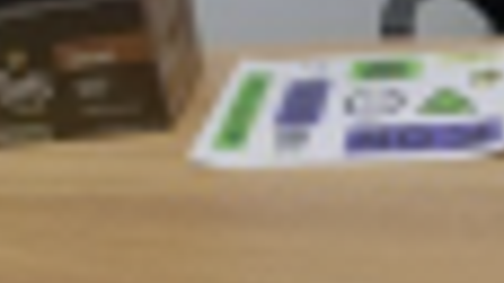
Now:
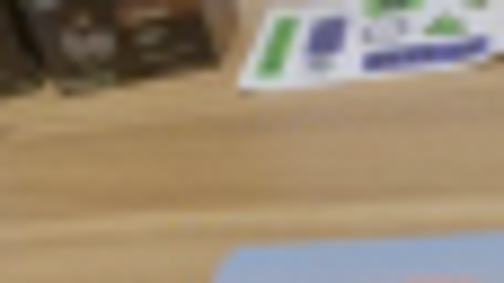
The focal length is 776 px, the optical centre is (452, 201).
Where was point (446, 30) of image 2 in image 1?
[448, 109]
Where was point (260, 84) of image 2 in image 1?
[219, 158]
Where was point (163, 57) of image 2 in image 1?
[107, 112]
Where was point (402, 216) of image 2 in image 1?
out of view
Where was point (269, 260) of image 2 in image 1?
out of view
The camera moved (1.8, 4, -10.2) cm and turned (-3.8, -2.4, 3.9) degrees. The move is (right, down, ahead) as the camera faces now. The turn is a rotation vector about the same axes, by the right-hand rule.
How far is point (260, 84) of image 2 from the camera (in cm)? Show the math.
Match in image 1: (219, 158)
Lens distortion: too large to triangulate
Depth ~ 55.9 cm
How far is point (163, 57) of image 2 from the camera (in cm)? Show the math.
Match in image 1: (107, 112)
Lens distortion: too large to triangulate
Depth ~ 58.5 cm
